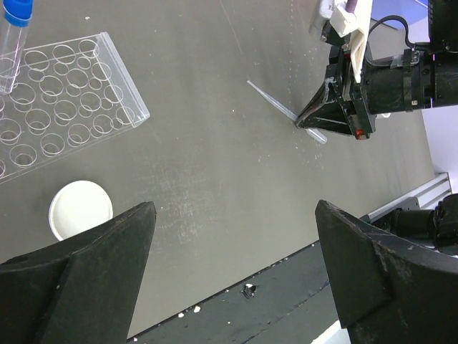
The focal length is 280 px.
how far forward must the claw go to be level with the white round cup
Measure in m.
roughly 0.036 m
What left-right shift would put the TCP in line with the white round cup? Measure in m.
left: 0.120 m
